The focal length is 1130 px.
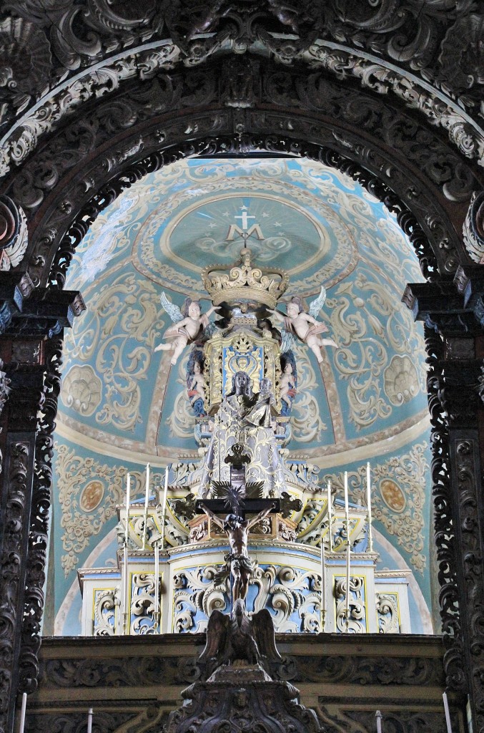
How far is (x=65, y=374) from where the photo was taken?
1166 cm

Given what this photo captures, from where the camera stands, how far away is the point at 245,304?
10.8 m

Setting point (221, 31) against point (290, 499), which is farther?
point (290, 499)

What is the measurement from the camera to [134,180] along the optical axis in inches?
344

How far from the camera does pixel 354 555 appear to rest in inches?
399

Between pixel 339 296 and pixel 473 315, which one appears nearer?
pixel 473 315

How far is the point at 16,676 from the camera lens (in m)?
6.93

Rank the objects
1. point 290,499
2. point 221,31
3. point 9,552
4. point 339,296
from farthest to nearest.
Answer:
point 339,296 → point 290,499 → point 221,31 → point 9,552

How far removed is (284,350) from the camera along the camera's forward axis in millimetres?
11016

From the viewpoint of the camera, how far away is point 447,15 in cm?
822

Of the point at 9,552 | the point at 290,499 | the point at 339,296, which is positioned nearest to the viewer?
the point at 9,552

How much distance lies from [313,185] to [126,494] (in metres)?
3.54

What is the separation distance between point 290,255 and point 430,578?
3.66 meters

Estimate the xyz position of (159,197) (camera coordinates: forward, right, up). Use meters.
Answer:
(11.16, -0.81, 1.66)

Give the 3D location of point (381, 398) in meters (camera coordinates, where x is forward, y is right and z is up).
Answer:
(12.09, 1.49, -0.34)

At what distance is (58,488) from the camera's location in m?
11.8

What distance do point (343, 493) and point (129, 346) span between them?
2782 millimetres

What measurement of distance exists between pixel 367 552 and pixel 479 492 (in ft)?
9.64

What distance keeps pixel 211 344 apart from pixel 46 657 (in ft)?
14.0

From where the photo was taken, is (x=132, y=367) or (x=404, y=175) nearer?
(x=404, y=175)

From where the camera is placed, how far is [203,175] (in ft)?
36.1

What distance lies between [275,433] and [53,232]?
3.17m

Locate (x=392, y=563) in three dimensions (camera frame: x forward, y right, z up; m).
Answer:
(11.80, 1.57, -2.05)
